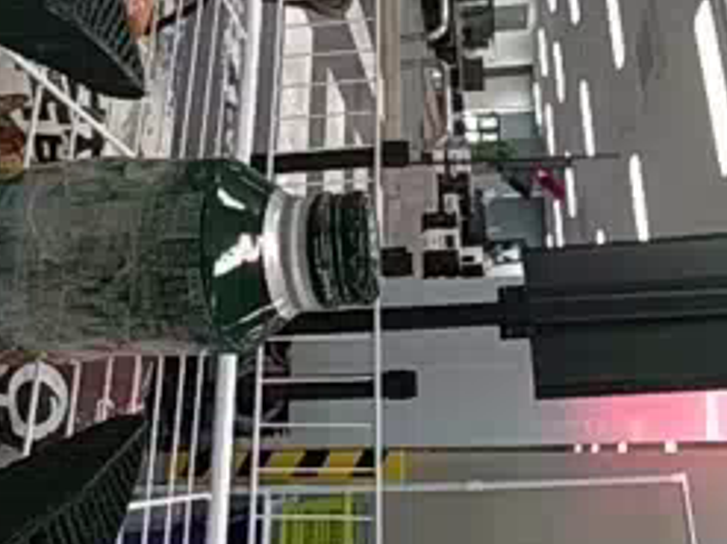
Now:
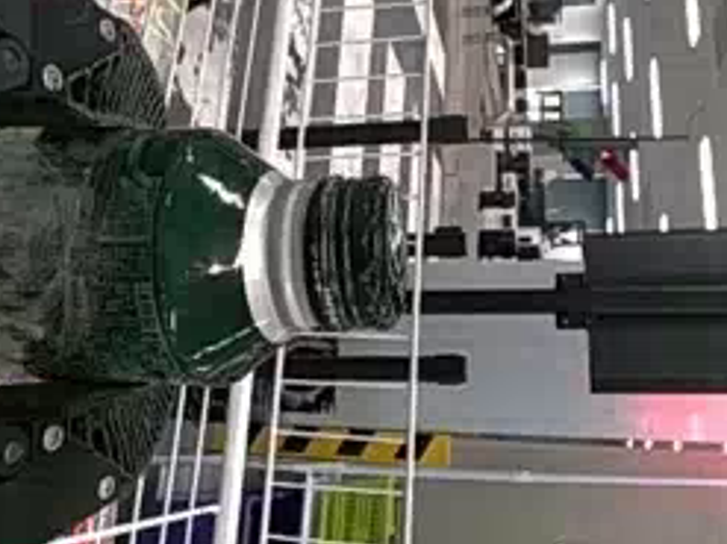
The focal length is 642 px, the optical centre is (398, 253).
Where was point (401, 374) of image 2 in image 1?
[355, 392]
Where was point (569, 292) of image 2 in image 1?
[511, 304]
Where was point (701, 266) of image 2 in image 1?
[636, 273]
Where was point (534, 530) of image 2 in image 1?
[488, 537]
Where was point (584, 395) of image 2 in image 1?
[530, 402]
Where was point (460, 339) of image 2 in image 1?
[410, 354]
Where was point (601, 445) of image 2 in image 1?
[551, 451]
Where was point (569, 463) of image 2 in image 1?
[519, 470]
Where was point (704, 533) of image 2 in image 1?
[648, 528]
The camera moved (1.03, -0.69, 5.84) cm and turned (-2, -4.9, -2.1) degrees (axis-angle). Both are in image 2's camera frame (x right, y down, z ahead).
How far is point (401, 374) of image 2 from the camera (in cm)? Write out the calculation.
In image 1: (355, 392)
Lens distortion: small
Without the rotation = (355, 392) rotated by (2, 4.9, 2.1) degrees = (405, 368)
Parallax in y = 368 - 374 = -6 px, too small to triangulate
Depth by eye ~ 154.1 cm
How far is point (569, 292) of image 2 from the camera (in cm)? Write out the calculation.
In image 1: (511, 304)
Lens distortion: small
Without the rotation = (511, 304) rotated by (2, 4.9, 2.1) degrees = (567, 287)
Parallax in y = 287 - 292 = -5 px, too small to triangulate
Depth by eye ~ 122.2 cm
